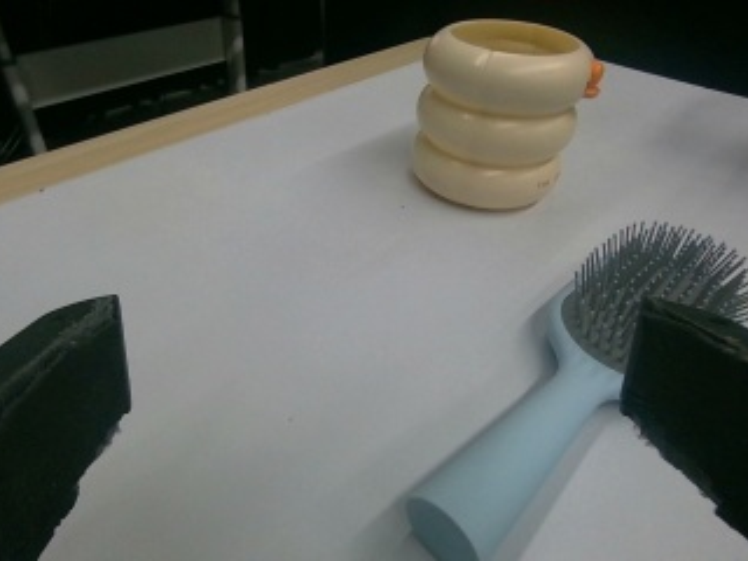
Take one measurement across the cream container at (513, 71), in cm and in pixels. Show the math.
True size ≈ 9.4 cm
Edge pixels: (420, 104), (573, 124)
Size in pixels = √((573 - 420)² + (124 - 104)²) = 154 px
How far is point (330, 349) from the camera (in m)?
0.247
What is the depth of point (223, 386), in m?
0.227
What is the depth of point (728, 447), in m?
0.069
